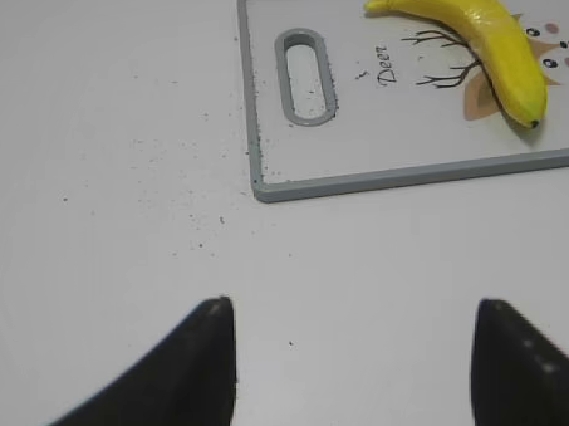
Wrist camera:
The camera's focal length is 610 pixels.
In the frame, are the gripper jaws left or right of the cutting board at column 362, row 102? Left.
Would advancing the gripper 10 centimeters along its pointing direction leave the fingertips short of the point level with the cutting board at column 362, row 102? Yes.
